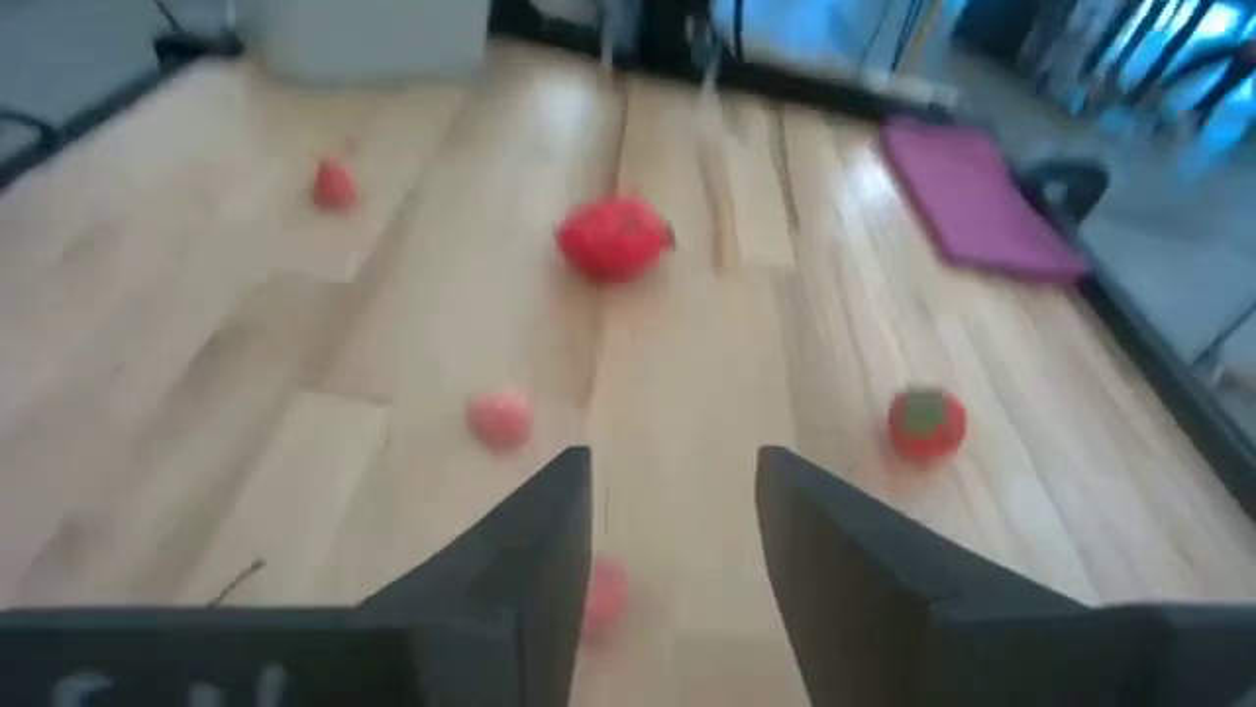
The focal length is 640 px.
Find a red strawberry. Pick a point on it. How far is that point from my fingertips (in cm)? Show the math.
Where the fingertips would meet: at (686, 464), depth ~ 10.9 cm
Red strawberry: at (613, 234), depth ~ 37.0 cm
Ahead = object depth - fingertip depth = 37.0 - 10.9 = 26.1 cm
Right of the fingertips ~ -1.7 cm
Down from the fingertips ~ -8.9 cm
Distance = sqrt(ahead**2 + right**2 + down**2) = sqrt(26.1**2 + (-1.7)**2 + (-8.9)**2) = 27.6 cm
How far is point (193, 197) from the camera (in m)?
0.376
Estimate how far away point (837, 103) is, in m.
0.679
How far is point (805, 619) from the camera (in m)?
0.085
